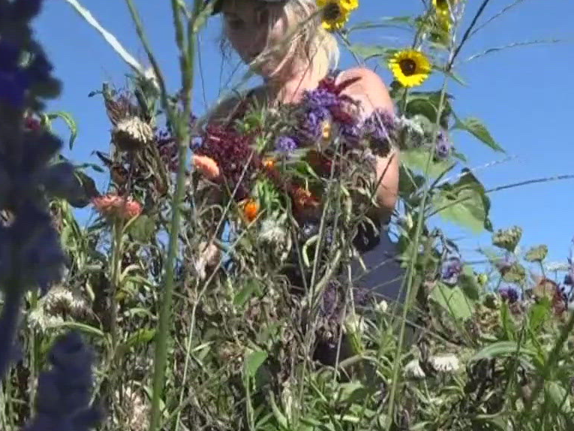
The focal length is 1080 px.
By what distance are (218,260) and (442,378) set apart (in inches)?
21.5

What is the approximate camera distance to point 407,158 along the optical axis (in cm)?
290

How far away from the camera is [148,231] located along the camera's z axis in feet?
6.65

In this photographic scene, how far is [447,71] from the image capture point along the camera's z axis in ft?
5.69

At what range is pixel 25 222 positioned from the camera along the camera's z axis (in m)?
0.70

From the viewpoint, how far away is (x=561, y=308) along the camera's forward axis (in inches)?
117

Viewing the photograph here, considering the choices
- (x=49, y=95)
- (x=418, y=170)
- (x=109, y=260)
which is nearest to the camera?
(x=49, y=95)

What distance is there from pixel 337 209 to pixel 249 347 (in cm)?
31

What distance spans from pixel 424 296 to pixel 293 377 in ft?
2.47

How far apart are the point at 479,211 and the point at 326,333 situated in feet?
4.76

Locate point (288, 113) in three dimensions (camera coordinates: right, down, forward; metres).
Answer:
(0.00, -0.21, 2.23)

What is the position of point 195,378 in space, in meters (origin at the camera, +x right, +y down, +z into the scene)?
(-0.17, 0.31, 2.04)

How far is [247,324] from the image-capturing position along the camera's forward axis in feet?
6.97

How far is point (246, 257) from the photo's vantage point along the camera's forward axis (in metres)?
2.26

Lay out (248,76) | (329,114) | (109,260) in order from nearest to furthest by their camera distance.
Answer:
1. (248,76)
2. (109,260)
3. (329,114)

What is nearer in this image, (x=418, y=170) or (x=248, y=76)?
(x=248, y=76)

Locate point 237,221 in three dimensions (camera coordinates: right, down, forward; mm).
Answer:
(-104, 13, 2247)

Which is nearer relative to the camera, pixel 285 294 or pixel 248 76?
pixel 248 76

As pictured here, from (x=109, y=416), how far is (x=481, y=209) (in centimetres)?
195

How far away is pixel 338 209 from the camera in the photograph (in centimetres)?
209

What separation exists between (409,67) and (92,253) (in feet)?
4.88

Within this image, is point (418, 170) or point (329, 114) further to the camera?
point (418, 170)

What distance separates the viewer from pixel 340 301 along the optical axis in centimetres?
232
